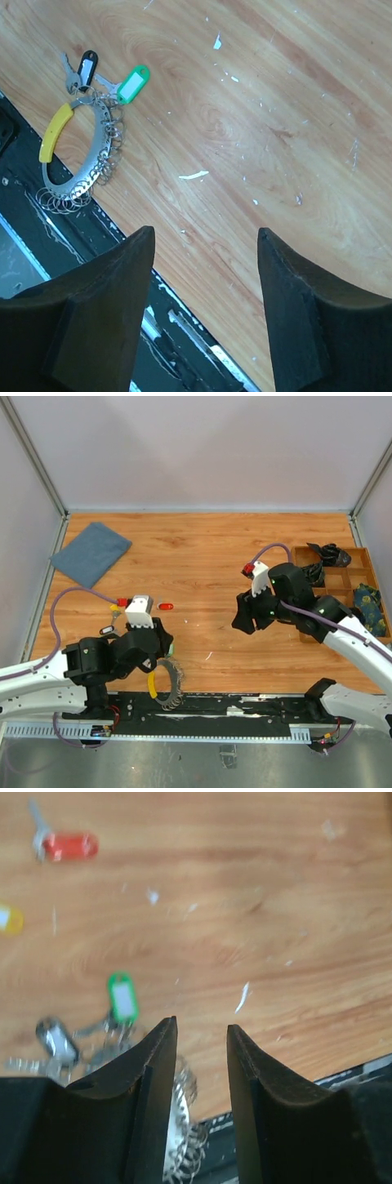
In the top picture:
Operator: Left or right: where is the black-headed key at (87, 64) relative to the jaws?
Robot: Left.
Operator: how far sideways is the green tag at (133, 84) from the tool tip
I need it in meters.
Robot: 0.089 m left.
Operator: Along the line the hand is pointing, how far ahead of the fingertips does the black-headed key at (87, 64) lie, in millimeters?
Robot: 274 mm.
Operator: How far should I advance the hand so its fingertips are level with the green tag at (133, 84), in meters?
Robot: 0.239 m.
